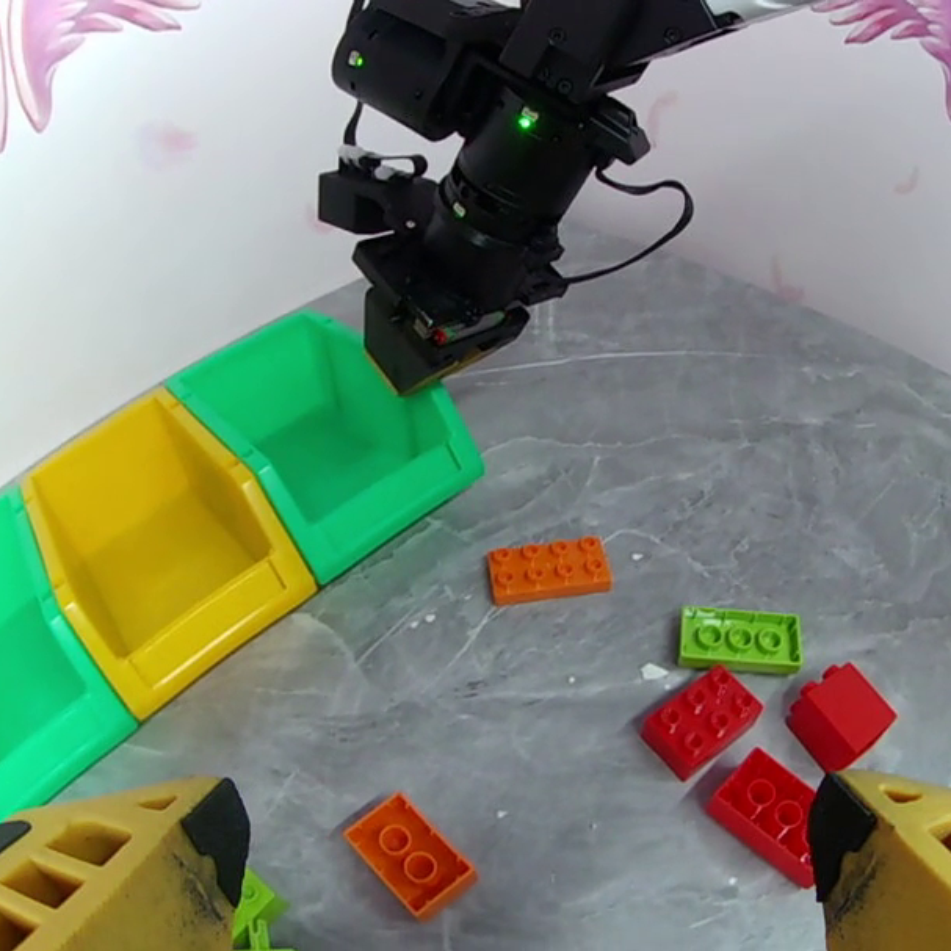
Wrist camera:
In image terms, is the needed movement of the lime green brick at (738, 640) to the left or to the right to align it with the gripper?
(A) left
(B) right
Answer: (A)
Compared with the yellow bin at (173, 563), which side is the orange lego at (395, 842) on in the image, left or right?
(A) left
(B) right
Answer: (B)
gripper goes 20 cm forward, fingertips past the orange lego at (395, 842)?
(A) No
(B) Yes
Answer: (B)
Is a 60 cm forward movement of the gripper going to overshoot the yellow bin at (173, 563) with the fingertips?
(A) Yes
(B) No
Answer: (A)
